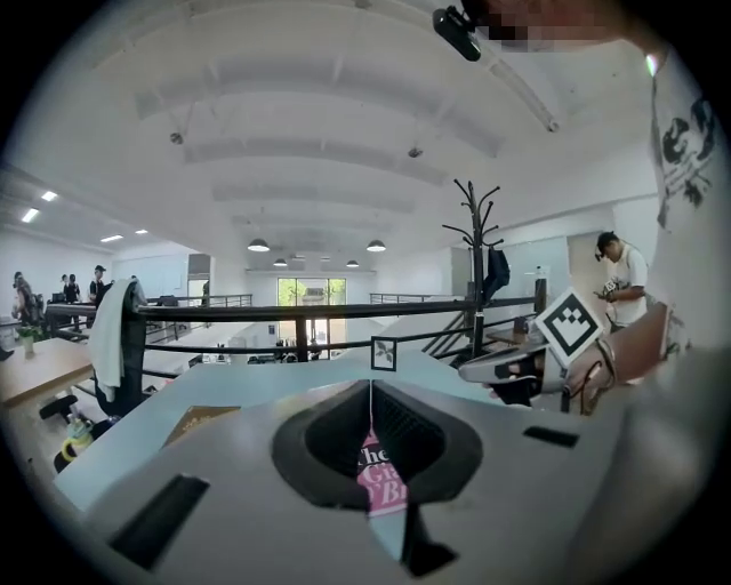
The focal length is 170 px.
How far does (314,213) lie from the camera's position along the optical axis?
471.9cm

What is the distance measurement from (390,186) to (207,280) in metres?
5.76

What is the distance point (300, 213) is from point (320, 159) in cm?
209.5

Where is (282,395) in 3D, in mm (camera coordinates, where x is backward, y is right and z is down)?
(-494, -281, 353)

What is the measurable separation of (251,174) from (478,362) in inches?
183.97

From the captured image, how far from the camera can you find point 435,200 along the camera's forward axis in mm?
4066

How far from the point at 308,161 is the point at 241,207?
8.605 feet

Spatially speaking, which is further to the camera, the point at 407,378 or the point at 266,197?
the point at 266,197

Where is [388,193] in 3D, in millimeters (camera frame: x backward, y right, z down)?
(-3995, 588, -2501)

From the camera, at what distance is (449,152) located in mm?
2504

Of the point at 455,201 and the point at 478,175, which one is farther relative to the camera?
the point at 455,201

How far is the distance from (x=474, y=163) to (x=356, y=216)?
3.42m

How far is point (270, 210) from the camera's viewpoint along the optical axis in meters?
4.35

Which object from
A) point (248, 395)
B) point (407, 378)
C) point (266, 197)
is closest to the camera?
point (248, 395)

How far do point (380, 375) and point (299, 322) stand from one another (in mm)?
507

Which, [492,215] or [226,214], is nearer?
[492,215]

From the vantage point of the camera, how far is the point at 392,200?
429.1 cm

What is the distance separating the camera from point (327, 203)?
4316 millimetres

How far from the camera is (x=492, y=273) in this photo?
30.06 inches

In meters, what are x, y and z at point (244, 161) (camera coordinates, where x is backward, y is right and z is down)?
(-2.534, -2.442, -2.636)

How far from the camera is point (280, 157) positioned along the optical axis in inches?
103.54

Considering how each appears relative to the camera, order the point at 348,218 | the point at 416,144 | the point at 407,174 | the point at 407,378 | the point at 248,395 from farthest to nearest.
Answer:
the point at 348,218 > the point at 407,174 > the point at 416,144 > the point at 407,378 > the point at 248,395

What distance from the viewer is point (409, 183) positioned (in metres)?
3.59
